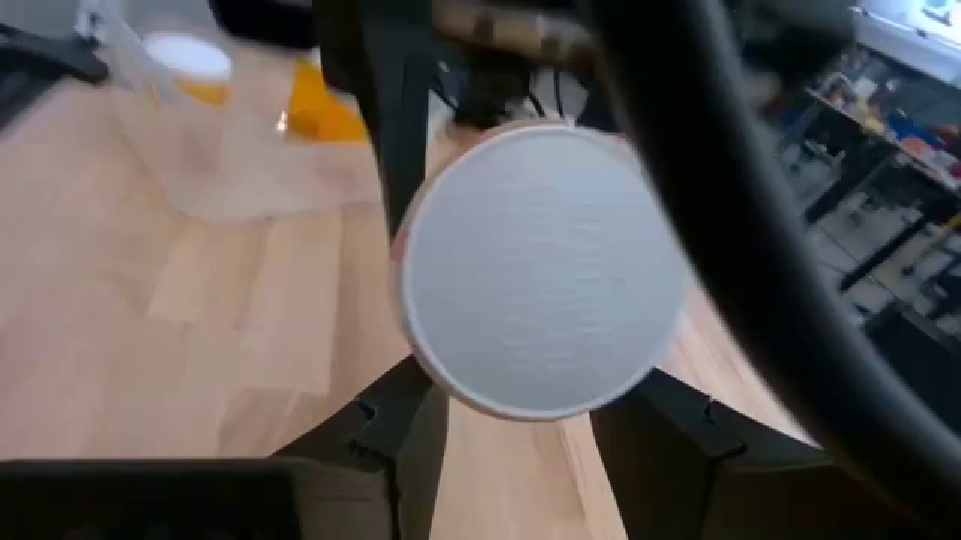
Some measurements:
Figure out the distance from the fingertips to the cap at (535, 270). [inches] Round it.
Answer: 2 inches
